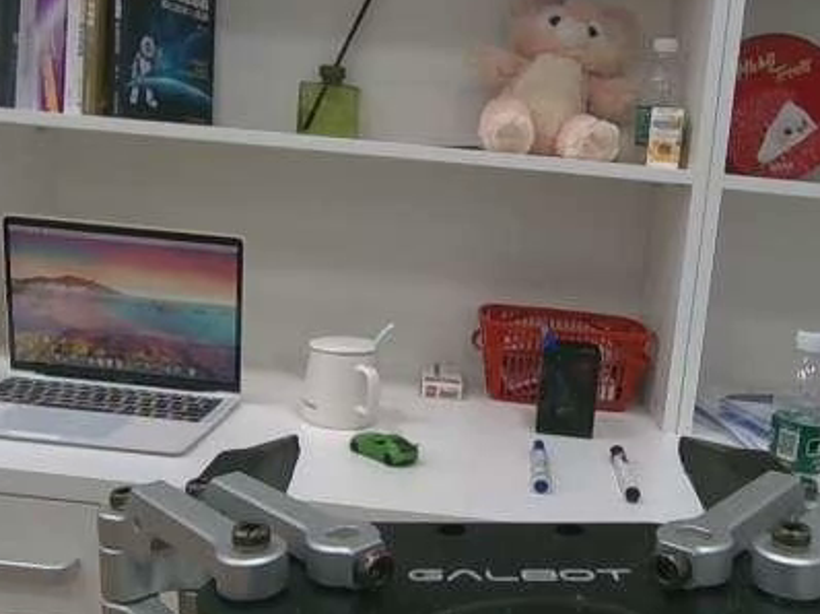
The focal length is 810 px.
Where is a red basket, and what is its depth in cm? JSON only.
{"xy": [509, 332], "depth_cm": 107.4}
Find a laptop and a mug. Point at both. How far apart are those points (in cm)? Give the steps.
Laptop: pixel (124, 314), depth ≈ 96.1 cm
Mug: pixel (340, 396), depth ≈ 91.7 cm
Offset across the image ≈ 28.0 cm
Depth offset = 96.1 - 91.7 = 4.4 cm
Straight-line distance = sqrt(offset across the image^2 + depth offset^2) = sqrt(28.0^2 + 4.4^2) = 28.3 cm
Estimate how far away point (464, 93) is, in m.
1.222
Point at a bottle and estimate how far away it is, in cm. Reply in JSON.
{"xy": [660, 91], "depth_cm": 106.1}
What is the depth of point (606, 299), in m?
1.250
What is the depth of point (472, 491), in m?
0.774
